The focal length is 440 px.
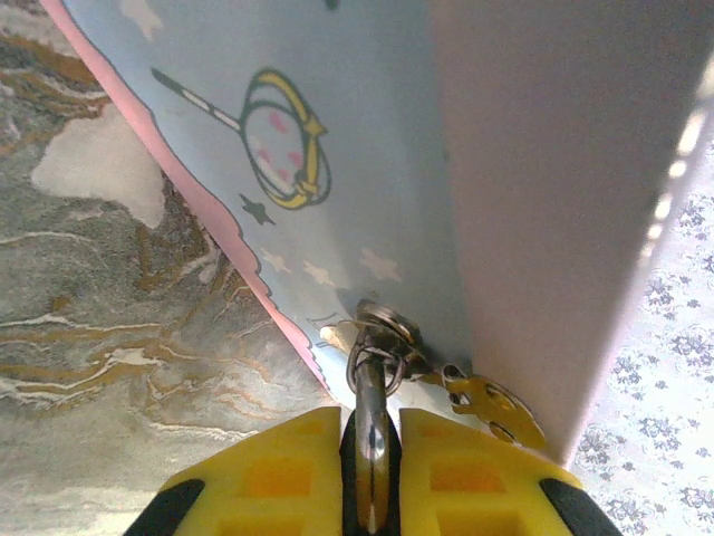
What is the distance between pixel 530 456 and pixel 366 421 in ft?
0.09

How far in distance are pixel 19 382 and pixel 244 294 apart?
0.05 m

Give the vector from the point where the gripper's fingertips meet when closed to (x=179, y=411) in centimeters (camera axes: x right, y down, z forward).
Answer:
(-4.3, -0.2, 0.7)

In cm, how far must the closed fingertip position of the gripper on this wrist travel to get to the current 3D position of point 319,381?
5.3

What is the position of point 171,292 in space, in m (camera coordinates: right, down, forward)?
(-0.038, 0.005, 0.087)

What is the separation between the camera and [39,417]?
2.92 inches

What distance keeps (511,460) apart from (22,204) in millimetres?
82

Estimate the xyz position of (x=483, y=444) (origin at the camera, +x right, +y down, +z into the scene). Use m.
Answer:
(0.020, 0.029, 0.073)

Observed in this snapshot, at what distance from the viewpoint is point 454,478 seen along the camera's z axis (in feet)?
0.22

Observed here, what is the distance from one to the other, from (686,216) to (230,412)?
0.69m

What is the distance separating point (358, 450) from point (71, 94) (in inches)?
2.64

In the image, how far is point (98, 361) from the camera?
0.261 ft

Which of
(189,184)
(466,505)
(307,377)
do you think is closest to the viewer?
(466,505)

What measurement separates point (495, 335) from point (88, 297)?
0.07m

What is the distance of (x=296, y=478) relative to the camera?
68 mm

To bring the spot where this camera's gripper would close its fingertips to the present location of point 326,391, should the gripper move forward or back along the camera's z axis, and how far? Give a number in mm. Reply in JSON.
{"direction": "forward", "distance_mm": 58}

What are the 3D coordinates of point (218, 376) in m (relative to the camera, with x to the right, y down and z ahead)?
(-0.035, 0.026, 0.106)

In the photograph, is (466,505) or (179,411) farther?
(179,411)

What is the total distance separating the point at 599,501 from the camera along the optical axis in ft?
1.88

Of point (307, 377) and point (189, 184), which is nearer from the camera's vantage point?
point (189, 184)

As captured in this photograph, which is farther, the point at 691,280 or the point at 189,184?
the point at 691,280

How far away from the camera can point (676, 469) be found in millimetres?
544

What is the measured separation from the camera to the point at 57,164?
0.210ft

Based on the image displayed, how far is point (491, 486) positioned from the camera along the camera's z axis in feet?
0.21

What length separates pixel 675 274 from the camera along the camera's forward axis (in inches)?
23.20

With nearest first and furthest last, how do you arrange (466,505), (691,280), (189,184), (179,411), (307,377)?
1. (466,505)
2. (189,184)
3. (179,411)
4. (307,377)
5. (691,280)

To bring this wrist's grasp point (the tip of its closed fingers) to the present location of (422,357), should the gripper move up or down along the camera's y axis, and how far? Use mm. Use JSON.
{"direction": "up", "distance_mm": 18}
